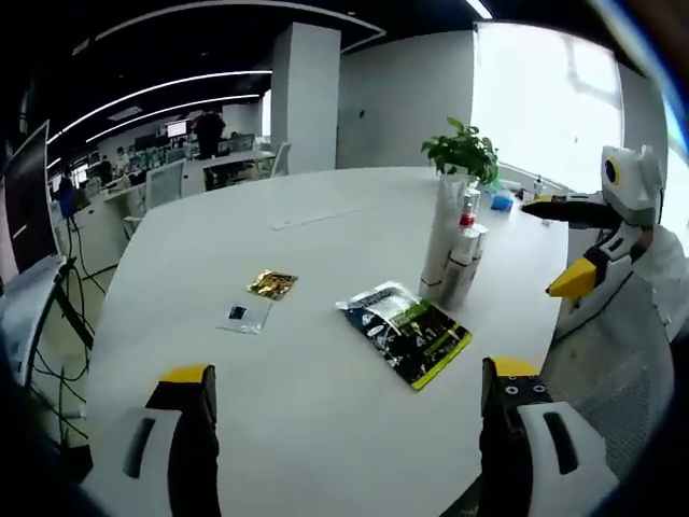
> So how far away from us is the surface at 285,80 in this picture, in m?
It's 2.148 m away.
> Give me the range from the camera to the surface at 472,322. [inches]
About 11.4 in from the camera.
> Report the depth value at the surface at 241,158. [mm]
Depth: 2156 mm.
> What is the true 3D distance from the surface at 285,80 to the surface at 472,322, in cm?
The distance is about 314.7 cm.
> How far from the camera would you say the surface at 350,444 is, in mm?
Maybe 157 mm.
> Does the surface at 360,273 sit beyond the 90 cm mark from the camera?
no
